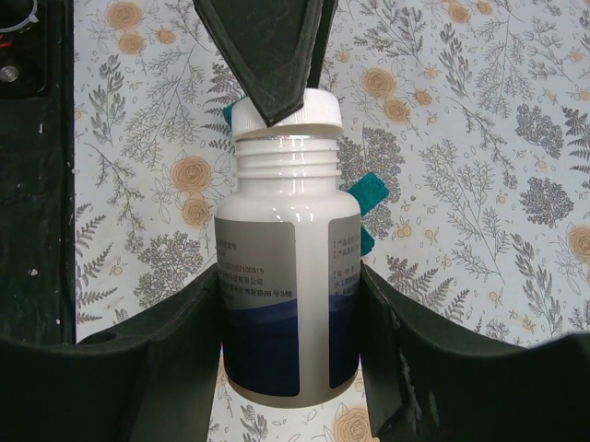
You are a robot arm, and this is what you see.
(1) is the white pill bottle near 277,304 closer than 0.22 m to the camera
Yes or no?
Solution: yes
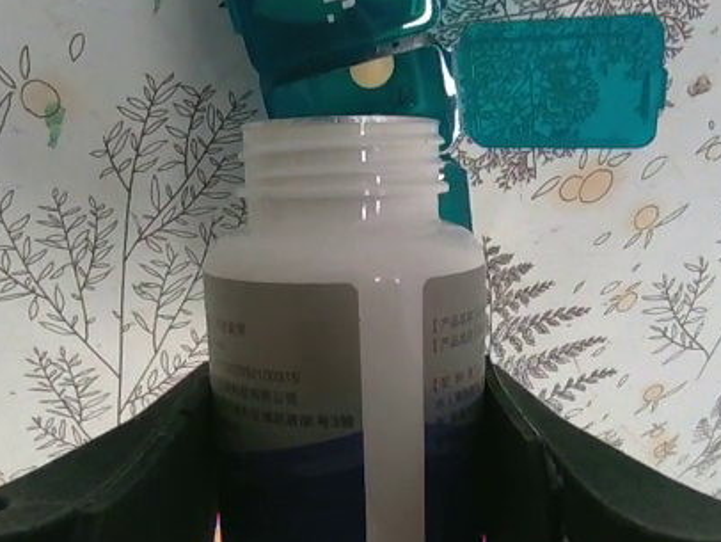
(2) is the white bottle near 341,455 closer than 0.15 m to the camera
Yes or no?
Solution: yes
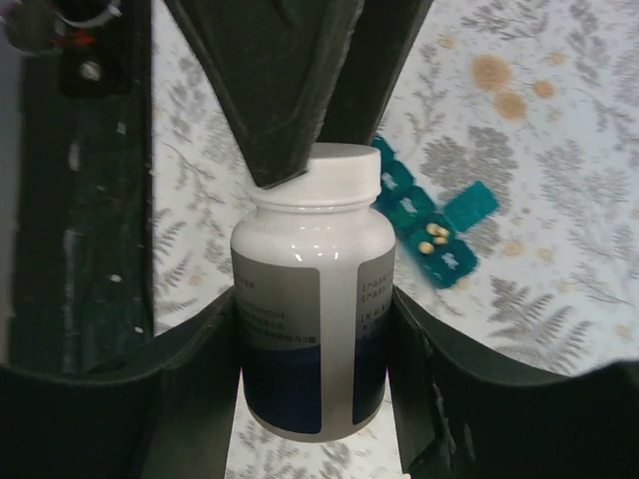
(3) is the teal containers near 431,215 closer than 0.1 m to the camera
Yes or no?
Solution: no
